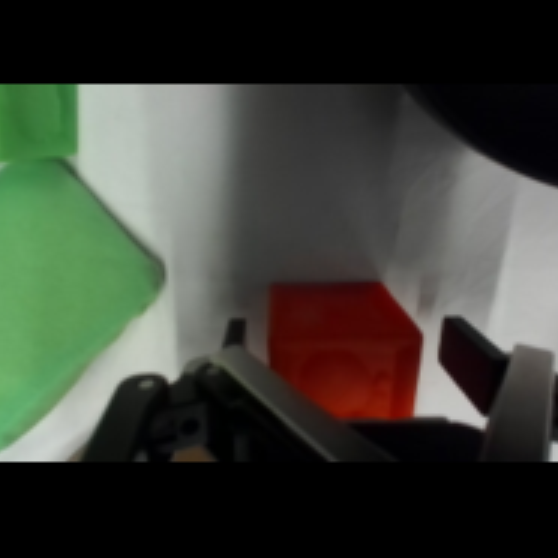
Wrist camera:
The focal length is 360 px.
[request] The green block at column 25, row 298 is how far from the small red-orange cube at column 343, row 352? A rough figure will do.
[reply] 5 inches
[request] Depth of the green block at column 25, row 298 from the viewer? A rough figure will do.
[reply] 5 inches
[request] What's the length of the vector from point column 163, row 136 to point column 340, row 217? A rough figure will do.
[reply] 3 inches
